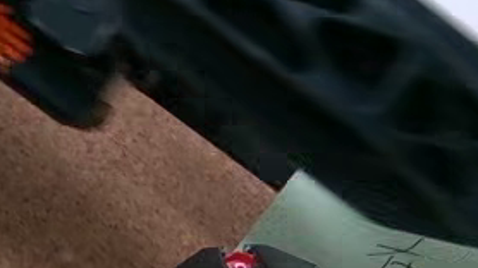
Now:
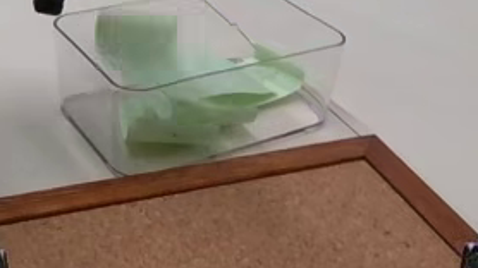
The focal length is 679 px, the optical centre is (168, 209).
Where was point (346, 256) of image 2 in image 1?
out of view
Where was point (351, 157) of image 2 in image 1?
out of view
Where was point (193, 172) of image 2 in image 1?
out of view
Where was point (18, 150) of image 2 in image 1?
out of view
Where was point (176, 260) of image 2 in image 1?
out of view
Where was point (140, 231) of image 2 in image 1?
out of view
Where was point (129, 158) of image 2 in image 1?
out of view
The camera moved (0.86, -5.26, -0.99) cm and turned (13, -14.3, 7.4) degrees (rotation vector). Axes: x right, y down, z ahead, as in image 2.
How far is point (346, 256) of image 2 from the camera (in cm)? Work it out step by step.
In image 1: out of view, so can't triangulate
Depth by eye ≈ 30.4 cm
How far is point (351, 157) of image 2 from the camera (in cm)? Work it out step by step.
In image 1: out of view, so can't triangulate
Depth by eye ≈ 36.5 cm
